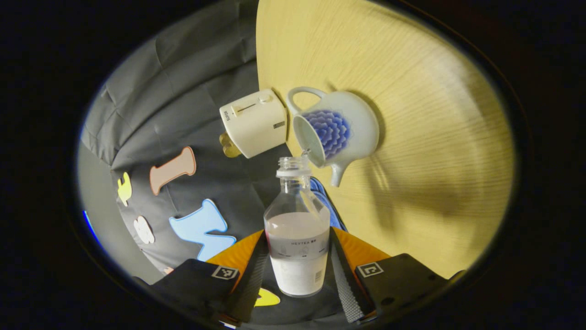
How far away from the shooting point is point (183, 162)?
1.727 ft

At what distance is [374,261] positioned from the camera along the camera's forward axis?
0.230 feet

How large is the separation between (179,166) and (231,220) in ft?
1.215

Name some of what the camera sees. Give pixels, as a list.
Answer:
- teapot (339, 130)

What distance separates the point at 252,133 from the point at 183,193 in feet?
1.567

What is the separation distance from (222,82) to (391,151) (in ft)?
1.754

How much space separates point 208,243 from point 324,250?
62.0 cm

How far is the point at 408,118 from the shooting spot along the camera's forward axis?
0.089 m

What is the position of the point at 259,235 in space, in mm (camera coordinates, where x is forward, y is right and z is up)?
(124, -33, -75)

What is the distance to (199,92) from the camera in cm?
36.6

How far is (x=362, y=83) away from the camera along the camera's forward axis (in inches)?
4.34

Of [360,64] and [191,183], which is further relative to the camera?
[191,183]

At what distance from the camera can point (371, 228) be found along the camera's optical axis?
237 mm

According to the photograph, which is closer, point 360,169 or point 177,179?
point 360,169

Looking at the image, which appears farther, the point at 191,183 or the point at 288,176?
the point at 191,183

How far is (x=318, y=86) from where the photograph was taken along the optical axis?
0.577 ft

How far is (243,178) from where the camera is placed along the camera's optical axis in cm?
54.8

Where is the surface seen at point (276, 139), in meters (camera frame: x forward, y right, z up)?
(0.449, -0.054, 0.101)
